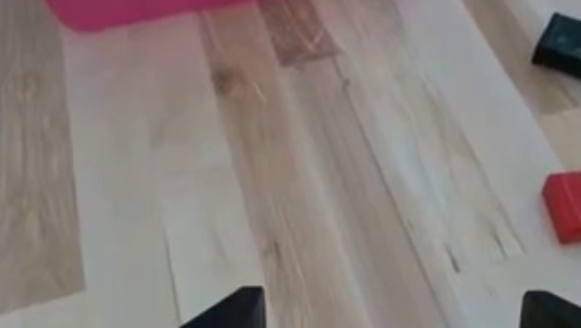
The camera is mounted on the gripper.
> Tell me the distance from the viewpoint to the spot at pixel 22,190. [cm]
33.9 cm
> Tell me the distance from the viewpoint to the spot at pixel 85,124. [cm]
36.5 cm
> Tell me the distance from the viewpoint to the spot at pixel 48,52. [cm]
40.3 cm
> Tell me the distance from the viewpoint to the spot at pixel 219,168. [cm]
33.8 cm
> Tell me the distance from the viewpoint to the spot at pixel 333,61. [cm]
37.9 cm
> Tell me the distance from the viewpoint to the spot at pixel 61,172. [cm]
34.5 cm
